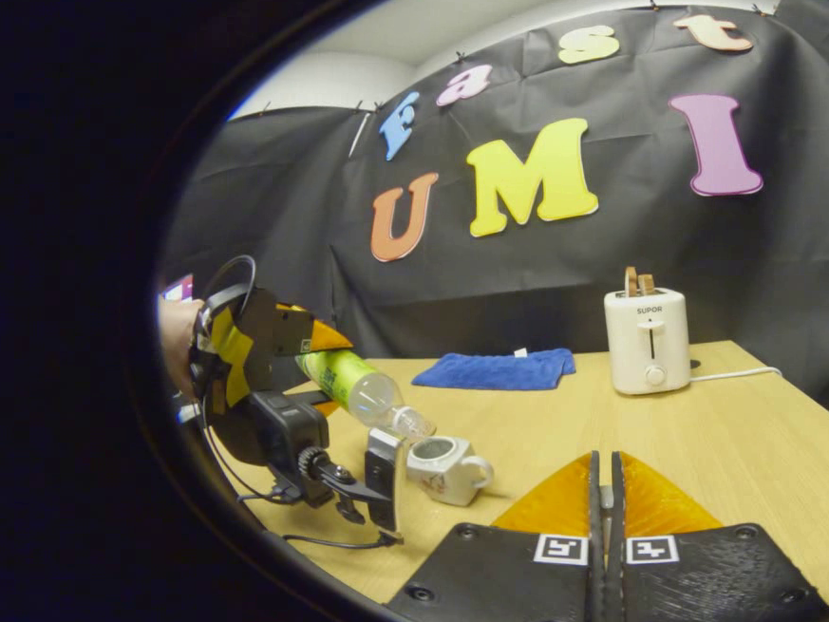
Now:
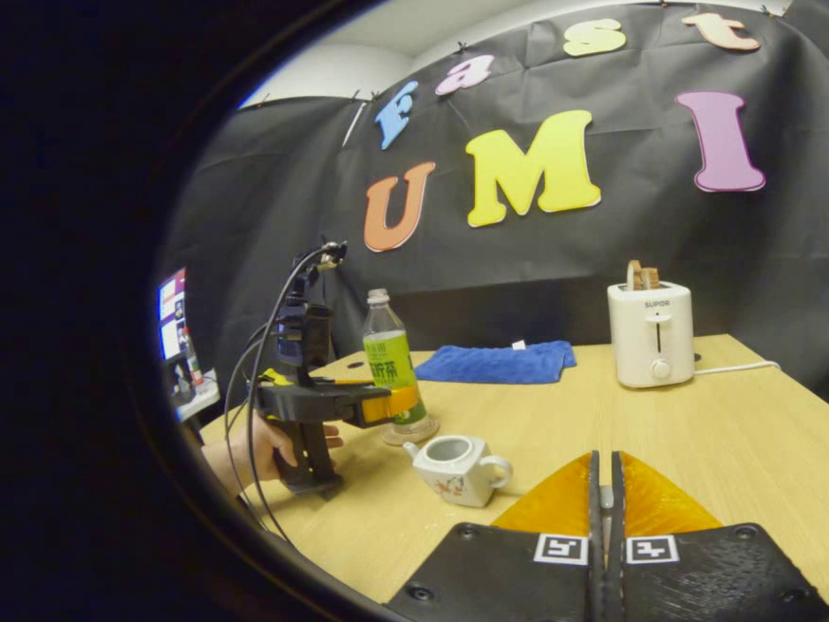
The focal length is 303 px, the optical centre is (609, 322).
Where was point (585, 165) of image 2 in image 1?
[582, 173]
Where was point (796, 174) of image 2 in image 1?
[794, 175]
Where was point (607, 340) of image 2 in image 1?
[605, 347]
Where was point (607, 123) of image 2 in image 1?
[603, 130]
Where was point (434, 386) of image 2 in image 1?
[435, 391]
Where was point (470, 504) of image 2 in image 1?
[453, 503]
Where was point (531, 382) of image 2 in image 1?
[529, 388]
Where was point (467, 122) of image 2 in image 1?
[468, 132]
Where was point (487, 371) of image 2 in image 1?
[487, 378]
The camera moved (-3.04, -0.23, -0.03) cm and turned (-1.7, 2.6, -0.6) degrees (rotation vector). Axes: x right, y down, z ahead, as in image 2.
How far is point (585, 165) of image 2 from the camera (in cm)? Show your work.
Same point in image 1: (582, 173)
Lens distortion: too large to triangulate
Depth ≈ 61.3 cm
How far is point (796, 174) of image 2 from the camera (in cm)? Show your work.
Same point in image 1: (794, 175)
Lens distortion: too large to triangulate
Depth ≈ 50.2 cm
